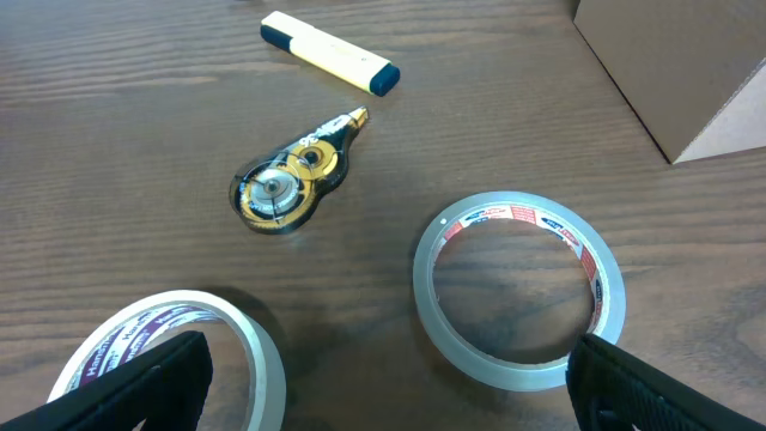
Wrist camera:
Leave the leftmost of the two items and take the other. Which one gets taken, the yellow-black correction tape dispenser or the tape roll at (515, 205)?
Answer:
the tape roll
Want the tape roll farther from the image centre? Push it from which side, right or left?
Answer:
left
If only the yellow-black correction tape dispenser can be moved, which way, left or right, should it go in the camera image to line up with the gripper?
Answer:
right
